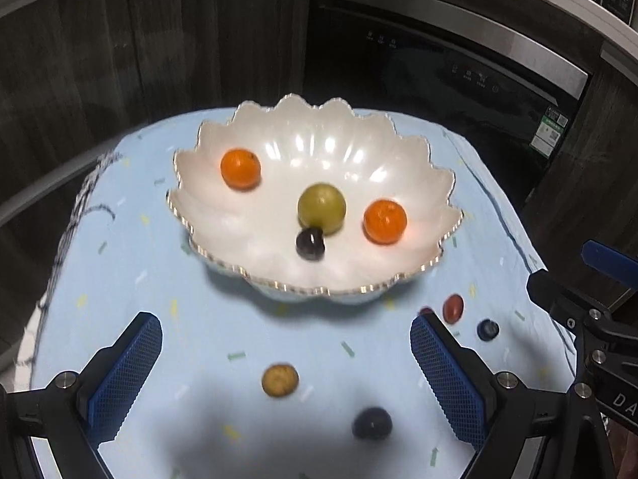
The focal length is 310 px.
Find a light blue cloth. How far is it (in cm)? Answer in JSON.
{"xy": [209, 457], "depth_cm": 17.6}
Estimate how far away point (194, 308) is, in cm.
25.8
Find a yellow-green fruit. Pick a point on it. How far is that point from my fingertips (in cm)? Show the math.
Where the fingertips would meet: pixel (284, 311), depth ≈ 13.1 cm
Yellow-green fruit: pixel (321, 204), depth ≈ 28.7 cm
Ahead = object depth - fingertip depth = 28.7 - 13.1 = 15.6 cm
Right of the fingertips ≈ 3.4 cm
Down from the fingertips ≈ -5.8 cm
Straight-line distance = √(ahead² + right² + down²) = √(15.6² + 3.4² + (-5.8)²) = 17.0 cm
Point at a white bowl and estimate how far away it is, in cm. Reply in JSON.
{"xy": [246, 233], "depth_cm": 30.8}
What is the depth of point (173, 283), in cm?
27.2
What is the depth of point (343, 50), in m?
0.59
